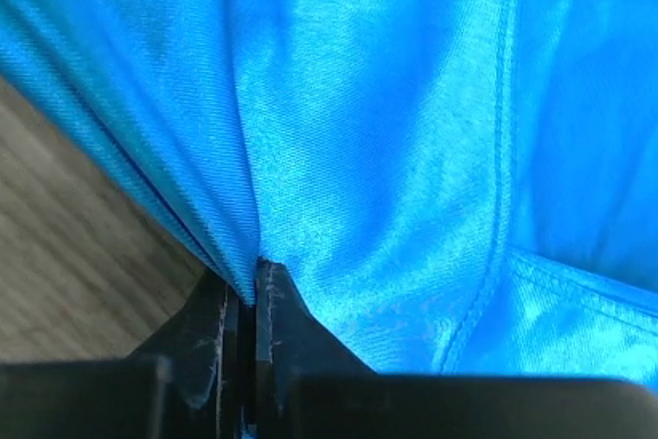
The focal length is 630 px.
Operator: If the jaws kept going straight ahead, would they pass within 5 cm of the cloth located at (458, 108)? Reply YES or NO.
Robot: NO
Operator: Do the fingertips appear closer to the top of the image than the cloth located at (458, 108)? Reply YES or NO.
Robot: NO.
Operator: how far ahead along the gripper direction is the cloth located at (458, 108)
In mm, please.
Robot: Around 59 mm to go.
